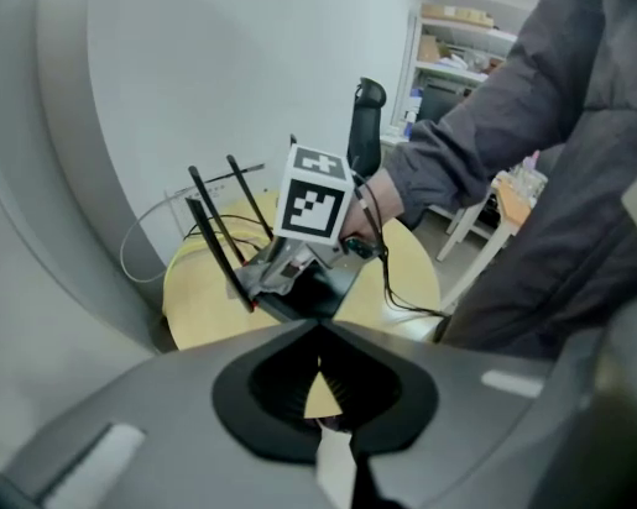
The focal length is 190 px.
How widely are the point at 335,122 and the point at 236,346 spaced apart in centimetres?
83.4

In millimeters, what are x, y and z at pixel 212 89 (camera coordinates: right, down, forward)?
(-257, -392, 310)

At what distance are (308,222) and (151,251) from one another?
532 mm

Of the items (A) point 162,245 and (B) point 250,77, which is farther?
(A) point 162,245

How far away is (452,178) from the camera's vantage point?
16.3 cm

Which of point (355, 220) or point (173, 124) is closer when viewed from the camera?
point (355, 220)

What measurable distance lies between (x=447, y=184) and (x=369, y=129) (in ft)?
3.543

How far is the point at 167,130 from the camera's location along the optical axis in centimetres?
29.7

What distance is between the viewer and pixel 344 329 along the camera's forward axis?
0.098 metres

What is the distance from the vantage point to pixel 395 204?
0.195 m

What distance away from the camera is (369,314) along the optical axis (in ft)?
1.007

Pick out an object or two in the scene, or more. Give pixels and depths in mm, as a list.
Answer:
- router (316, 292): 290 mm

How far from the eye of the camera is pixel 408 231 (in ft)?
1.535

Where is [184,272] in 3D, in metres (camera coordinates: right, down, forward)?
(-0.271, 0.041, 0.332)

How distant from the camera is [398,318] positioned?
0.997 feet

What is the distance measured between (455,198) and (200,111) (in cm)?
54.2

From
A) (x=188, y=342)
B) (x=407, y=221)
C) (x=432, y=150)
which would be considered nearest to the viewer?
(x=432, y=150)

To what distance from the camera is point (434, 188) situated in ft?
0.562
